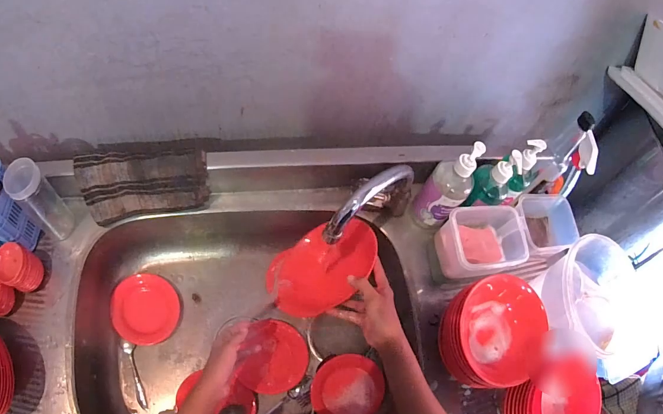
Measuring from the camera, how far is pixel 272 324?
0.65m

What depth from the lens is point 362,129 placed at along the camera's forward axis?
700mm

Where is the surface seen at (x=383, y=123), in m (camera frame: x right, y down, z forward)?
(0.104, -0.161, 0.695)

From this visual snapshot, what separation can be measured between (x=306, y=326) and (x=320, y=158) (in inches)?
12.80

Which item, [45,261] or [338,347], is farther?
[338,347]

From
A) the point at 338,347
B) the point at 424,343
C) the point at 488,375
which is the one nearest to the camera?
the point at 488,375

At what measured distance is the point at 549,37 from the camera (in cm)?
54.6

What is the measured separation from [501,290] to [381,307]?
0.19 m

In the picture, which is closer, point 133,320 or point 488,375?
point 488,375

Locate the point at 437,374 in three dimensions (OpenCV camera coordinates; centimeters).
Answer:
(18.6, 28.3, 55.4)

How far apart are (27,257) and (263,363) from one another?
1.476 feet

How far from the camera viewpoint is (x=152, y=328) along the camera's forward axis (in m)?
0.60

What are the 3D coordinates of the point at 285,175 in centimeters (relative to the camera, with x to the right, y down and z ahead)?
(-7.7, -5.3, 61.5)

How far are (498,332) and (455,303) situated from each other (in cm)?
9.7

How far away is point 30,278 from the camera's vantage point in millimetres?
432

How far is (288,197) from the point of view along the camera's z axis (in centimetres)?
63.8

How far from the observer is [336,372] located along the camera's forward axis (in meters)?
0.64

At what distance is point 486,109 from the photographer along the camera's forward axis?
0.72 meters

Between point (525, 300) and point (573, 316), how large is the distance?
90mm

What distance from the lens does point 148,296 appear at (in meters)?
0.61

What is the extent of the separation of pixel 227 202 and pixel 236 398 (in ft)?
1.18

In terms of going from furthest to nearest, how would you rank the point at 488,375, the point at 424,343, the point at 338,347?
the point at 338,347, the point at 424,343, the point at 488,375
